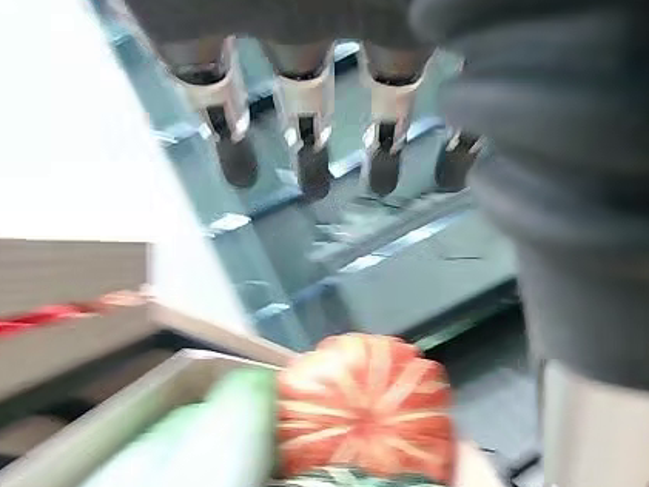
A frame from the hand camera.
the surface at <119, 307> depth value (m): 0.505
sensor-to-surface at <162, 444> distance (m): 0.372
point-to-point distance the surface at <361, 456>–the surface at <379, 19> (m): 0.445
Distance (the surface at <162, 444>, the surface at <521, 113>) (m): 0.393
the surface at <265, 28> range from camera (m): 0.073
